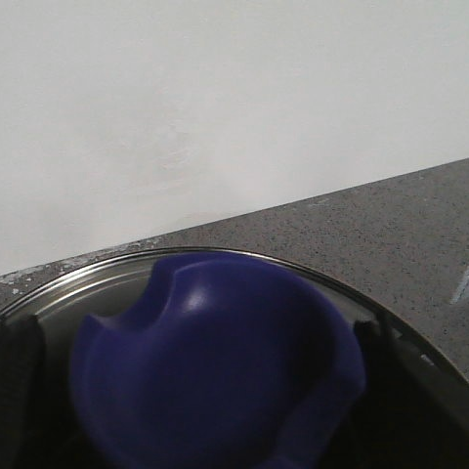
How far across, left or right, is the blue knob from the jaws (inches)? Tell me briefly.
Approximately 0.3 inches right.
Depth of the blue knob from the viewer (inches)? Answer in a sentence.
It's roughly 4.3 inches from the lens.
